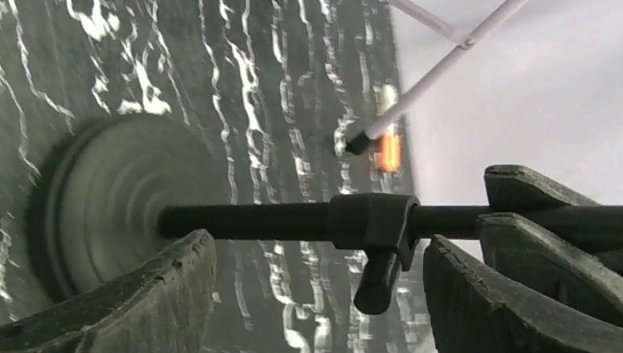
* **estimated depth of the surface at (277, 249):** 373 mm
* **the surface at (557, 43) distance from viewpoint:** 669 mm
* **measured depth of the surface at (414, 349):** 621 mm
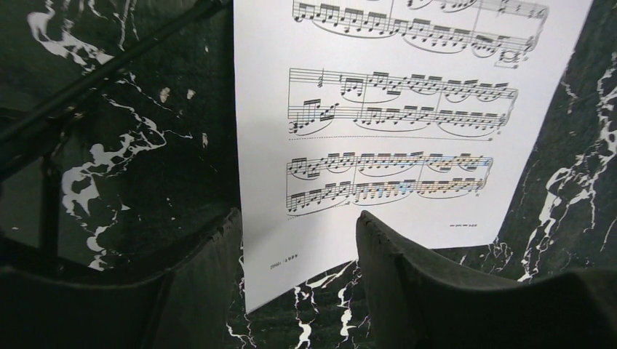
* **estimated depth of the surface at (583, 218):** 267 mm
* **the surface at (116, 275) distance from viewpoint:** 72 mm
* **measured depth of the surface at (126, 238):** 173 mm
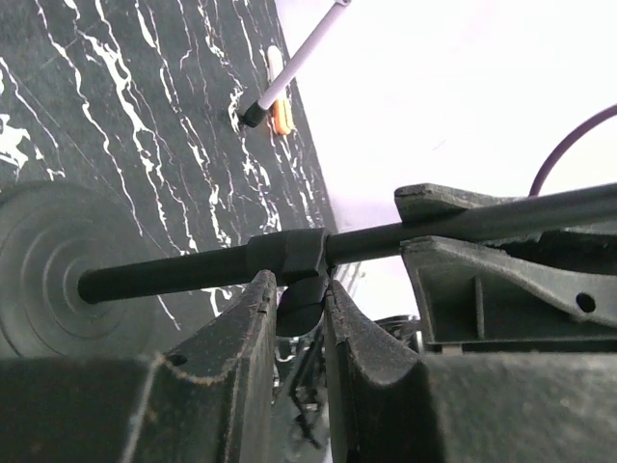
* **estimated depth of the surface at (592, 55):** 568 mm
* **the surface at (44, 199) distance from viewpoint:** 195 mm
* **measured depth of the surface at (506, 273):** 145 mm
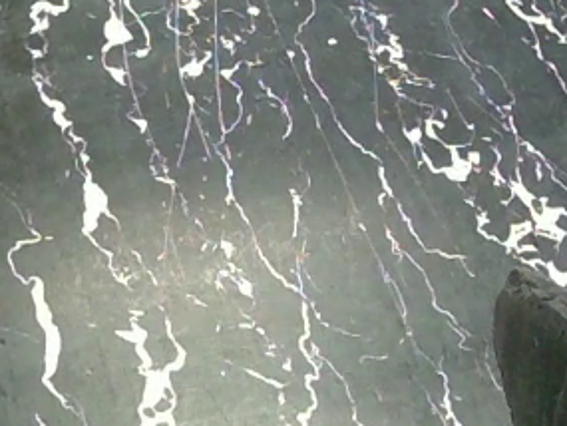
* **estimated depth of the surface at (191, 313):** 399 mm
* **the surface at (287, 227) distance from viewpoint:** 428 mm
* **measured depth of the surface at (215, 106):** 457 mm
